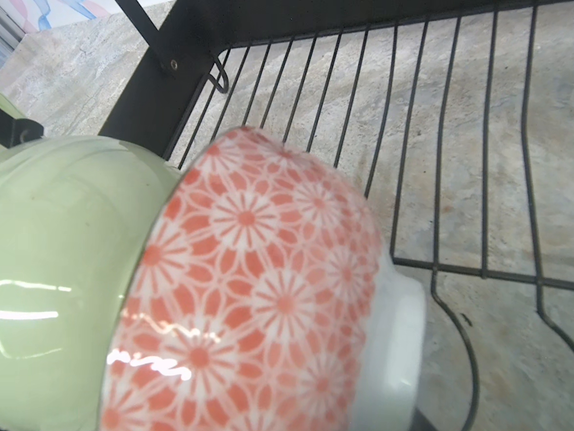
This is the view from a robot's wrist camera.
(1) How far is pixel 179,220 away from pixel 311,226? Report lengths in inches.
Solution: 1.1
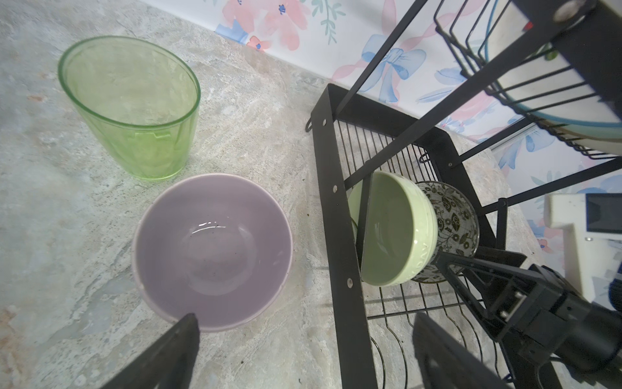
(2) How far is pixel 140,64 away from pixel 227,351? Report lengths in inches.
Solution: 9.5
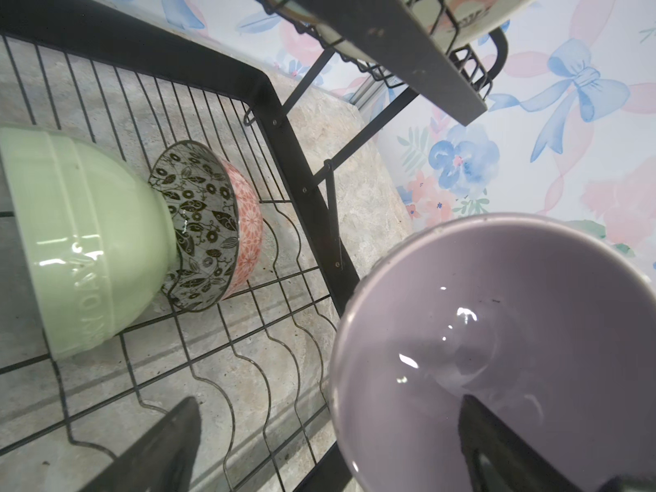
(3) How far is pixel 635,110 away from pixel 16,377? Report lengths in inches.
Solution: 31.2
